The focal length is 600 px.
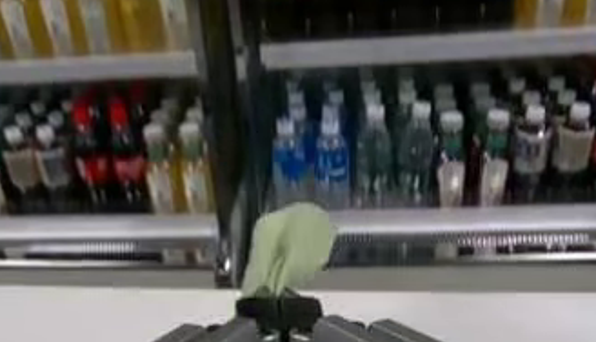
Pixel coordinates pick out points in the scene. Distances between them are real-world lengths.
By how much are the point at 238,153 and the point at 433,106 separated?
383 mm

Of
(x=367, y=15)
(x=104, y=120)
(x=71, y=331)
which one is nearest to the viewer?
(x=71, y=331)

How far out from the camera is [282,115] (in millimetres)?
1189

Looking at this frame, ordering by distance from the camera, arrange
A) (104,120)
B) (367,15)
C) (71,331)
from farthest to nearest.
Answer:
(104,120) → (367,15) → (71,331)

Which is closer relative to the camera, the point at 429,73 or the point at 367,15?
the point at 367,15

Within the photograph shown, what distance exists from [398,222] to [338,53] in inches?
12.84

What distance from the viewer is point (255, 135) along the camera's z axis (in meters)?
1.064

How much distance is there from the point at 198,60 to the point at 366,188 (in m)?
0.394

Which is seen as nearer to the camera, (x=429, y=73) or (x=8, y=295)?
(x=8, y=295)

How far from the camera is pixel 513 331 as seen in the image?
35.3cm

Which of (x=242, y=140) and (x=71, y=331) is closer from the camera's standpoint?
(x=71, y=331)

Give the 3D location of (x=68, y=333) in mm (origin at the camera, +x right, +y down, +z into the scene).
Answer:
(-143, 101, 365)

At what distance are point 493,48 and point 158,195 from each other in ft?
2.170

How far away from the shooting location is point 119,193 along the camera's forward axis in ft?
3.906

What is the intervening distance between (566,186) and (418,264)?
301mm

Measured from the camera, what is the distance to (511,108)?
1114mm

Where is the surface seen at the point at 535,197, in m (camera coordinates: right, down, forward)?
(0.434, 0.049, 1.132)

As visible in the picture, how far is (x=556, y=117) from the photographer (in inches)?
42.66

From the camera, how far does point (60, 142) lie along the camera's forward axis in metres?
1.146

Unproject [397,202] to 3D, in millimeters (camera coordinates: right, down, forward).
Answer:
(185, 60, 1153)

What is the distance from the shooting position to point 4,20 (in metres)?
1.043

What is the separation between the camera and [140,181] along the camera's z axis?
1170 millimetres

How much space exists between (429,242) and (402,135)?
0.200 m
